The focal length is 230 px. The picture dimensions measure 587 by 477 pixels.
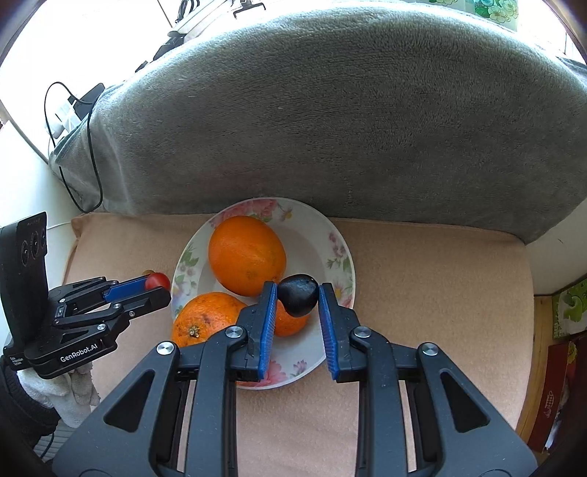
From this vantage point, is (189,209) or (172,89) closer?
(172,89)

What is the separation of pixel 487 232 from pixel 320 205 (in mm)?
174

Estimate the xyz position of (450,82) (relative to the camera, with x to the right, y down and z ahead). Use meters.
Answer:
(0.073, -0.069, 0.069)

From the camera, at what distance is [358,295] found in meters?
0.182

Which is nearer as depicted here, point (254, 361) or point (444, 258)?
point (254, 361)

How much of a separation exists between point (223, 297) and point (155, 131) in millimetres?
135

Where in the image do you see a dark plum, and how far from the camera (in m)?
(298, 299), 0.110 m

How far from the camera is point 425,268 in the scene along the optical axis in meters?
0.174

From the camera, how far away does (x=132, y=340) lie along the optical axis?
21.8 cm

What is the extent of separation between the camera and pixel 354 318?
0.087m

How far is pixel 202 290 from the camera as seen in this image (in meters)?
0.212

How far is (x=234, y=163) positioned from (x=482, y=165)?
17.7 centimetres

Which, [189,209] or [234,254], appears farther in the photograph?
[189,209]

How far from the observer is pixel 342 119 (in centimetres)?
11.1

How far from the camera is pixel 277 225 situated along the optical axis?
0.718 feet

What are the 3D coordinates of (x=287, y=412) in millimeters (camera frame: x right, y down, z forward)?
(-6, 156, 148)

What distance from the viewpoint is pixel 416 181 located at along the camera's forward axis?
0.139m

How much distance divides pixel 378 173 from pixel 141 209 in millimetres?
273
